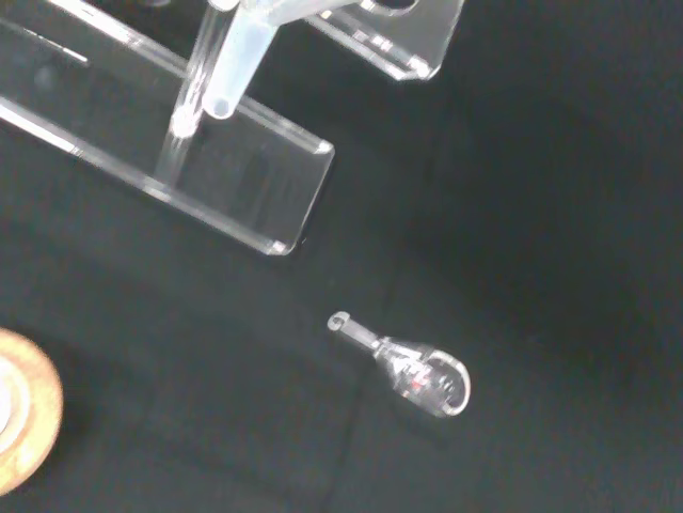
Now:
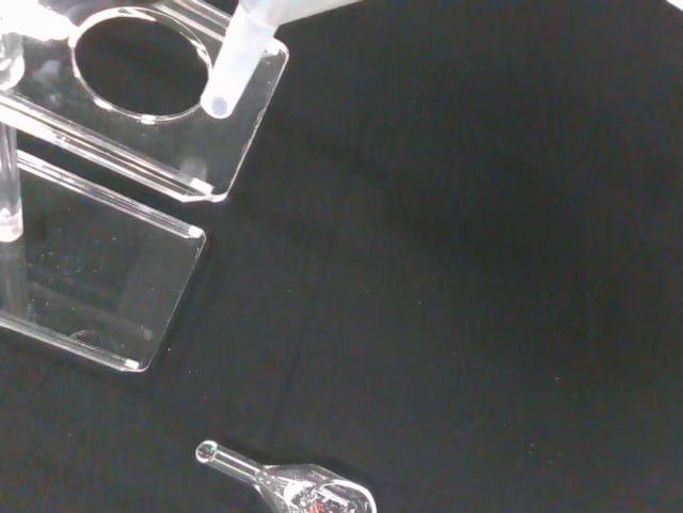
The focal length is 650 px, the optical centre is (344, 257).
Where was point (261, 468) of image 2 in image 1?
[379, 339]
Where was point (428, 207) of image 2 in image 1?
[510, 151]
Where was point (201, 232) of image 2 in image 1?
[330, 148]
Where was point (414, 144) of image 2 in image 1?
[499, 96]
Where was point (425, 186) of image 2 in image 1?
[508, 133]
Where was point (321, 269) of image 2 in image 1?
[423, 192]
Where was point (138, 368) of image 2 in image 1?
[283, 251]
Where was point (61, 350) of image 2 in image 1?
[225, 229]
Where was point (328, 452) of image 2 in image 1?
[429, 337]
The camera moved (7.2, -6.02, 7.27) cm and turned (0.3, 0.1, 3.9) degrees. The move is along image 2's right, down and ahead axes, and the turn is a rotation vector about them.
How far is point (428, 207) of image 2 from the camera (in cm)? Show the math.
In image 1: (510, 151)
Lens distortion: small
With the camera's turn undone = (510, 151) rotated by (-0.3, -0.1, -3.9) degrees = (501, 144)
Parallax in x = 501 - 428 = 73 px
Pixels from centre = 501 - 344 = 157 px
Depth = (focal length · move right - pixels from centre · move ahead) / parallax = (650 · 7.2 - 157 · 7.27) / 73 = (4680 - 1141.39) / 73 = 3538.61 / 73 = 48.5 cm
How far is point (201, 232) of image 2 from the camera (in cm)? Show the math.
In image 1: (330, 148)
Lens distortion: small
With the camera's turn undone = (330, 148) rotated by (-0.3, -0.1, -3.9) degrees = (322, 153)
Parallax in x = 322 - 201 = 121 px
Pixels from centre = 322 - 344 = -22 px
Depth = (focal length · move right - pixels from centre · move ahead) / parallax = (650 · 7.2 - (-22) · 7.27) / 121 = (4680 - (-159.94)) / 121 = 4839.94 / 121 = 40.0 cm
